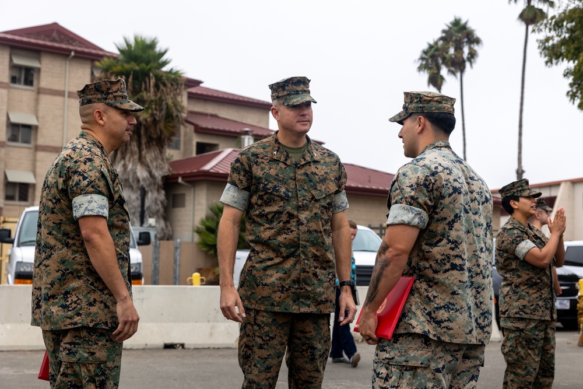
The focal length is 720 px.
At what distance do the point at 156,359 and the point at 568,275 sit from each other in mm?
9011

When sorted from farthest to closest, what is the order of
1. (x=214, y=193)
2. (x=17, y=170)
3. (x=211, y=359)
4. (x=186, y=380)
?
(x=17, y=170) → (x=214, y=193) → (x=211, y=359) → (x=186, y=380)

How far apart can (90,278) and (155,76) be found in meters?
27.2

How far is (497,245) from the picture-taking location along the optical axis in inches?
262

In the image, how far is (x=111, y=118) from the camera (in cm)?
417

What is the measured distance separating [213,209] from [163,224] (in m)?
6.13

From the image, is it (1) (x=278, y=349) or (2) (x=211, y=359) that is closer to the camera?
(1) (x=278, y=349)

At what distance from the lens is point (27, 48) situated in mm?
34812

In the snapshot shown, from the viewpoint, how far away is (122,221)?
4047 mm

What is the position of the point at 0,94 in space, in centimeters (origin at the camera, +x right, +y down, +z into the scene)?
(-1367, -469, 3406)

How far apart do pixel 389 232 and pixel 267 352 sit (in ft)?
4.08

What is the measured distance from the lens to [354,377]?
8617 millimetres

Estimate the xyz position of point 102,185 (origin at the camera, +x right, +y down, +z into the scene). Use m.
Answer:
(-1.01, -0.05, 3.86)

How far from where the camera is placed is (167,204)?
103ft

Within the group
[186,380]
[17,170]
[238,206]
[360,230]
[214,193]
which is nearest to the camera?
[238,206]

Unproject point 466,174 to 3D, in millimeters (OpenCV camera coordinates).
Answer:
(945, -107, 3918)

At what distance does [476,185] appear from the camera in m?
3.93

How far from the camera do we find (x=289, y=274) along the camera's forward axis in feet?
14.7

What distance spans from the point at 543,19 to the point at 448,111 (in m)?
23.2

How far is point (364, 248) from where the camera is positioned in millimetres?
14594

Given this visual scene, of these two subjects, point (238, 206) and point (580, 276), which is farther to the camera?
point (580, 276)

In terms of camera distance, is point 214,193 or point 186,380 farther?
point 214,193

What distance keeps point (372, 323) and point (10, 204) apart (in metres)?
33.9
